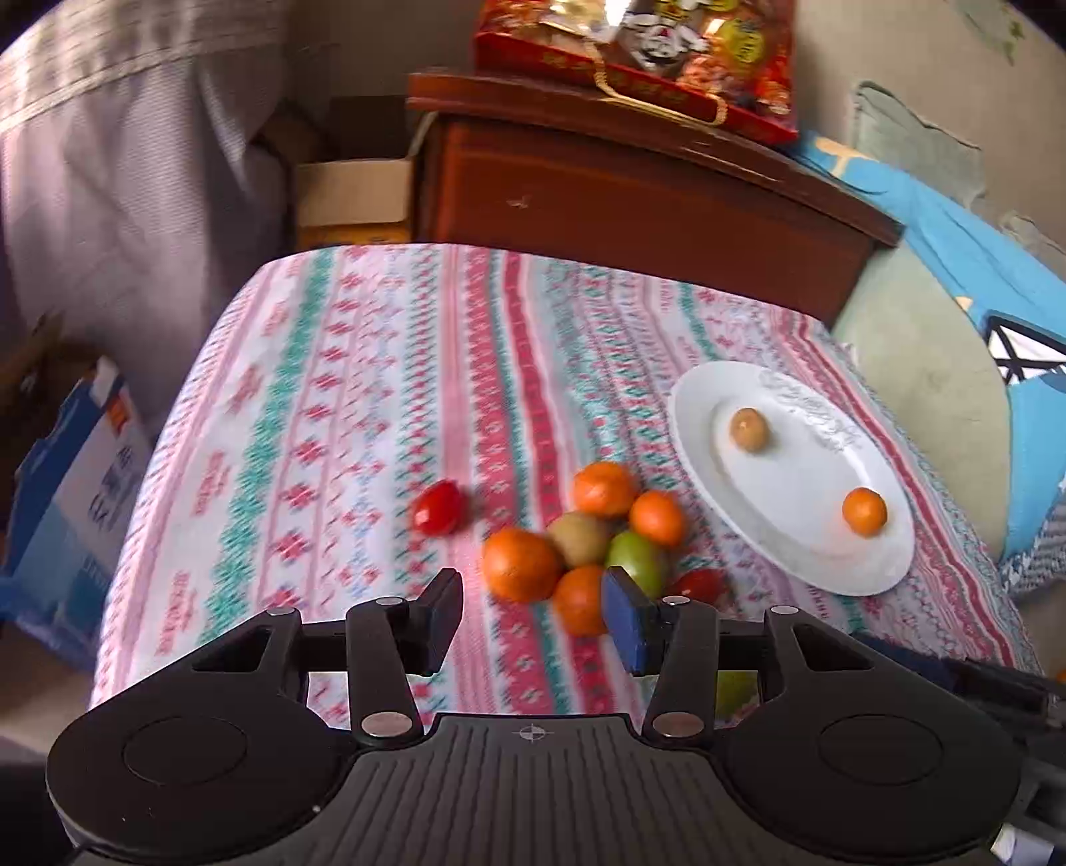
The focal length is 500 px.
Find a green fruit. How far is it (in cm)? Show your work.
Location: (631, 551)
Edges: (611, 542), (664, 579)
Span in pixels = √((664 - 611)² + (579 - 542)²) = 65 px
Actual span ≈ 2.9 cm
Depth = focal length × actual span / span in pixels = 500 × 2.9 / 65 = 22.3 cm
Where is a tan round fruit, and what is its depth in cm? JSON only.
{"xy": [749, 428], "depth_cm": 29.6}
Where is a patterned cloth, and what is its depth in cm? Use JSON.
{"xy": [357, 377], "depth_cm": 28.7}
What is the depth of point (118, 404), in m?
0.356
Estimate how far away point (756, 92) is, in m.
0.440
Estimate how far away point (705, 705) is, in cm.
6.5
